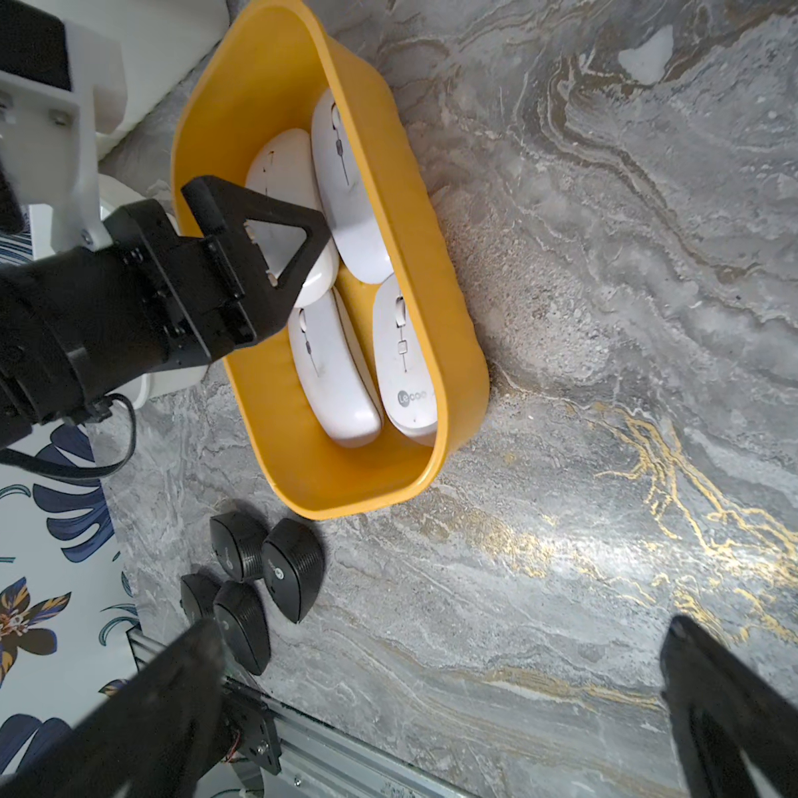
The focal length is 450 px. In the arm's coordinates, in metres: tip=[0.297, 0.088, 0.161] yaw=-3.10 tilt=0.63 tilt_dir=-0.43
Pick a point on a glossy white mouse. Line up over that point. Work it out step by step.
Glossy white mouse: at (407, 392)
Where the gripper would land: (622, 447)
Gap right in the picture ≈ -0.106 m
Gap up in the picture ≈ 0.020 m
Picture right, in the arm's axes = (cos(yaw), sin(yaw)) = (cos(-3.10), sin(-3.10)) = (-0.999, -0.042)
Picture up, in the arm's axes = (-sin(yaw), cos(yaw)) = (0.042, -0.999)
Move = gap right × picture right + gap up × picture up = -0.106 × (-0.999, -0.042) + 0.020 × (0.042, -0.999) = (0.107, -0.016) m
Target = tip + move = (0.297, 0.088) + (0.107, -0.016) = (0.404, 0.072) m
Distance to move = √(0.107² + (-0.016)²) = 0.108 m
Lined up before the move (within 0.02 m)? 0.108 ≥ 0.02, so no
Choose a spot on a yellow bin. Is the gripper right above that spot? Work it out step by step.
Yellow bin: at (278, 62)
Where the gripper would land: (622, 447)
Gap right in the picture ≈ -0.197 m
Gap up in the picture ≈ 0.193 m
Picture right, in the arm's axes = (cos(yaw), sin(yaw)) = (cos(-3.10), sin(-3.10)) = (-0.999, -0.042)
Picture up, in the arm's axes = (-sin(yaw), cos(yaw)) = (0.042, -0.999)
Move = gap right × picture right + gap up × picture up = -0.197 × (-0.999, -0.042) + 0.193 × (0.042, -0.999) = (0.205, -0.185) m
Target = tip + move = (0.297, 0.088) + (0.205, -0.185) = (0.502, -0.097) m
Distance to move = √(0.205² + (-0.185)²) = 0.276 m
Lined up (within 0.02 m)? 0.276 ≥ 0.02, so no
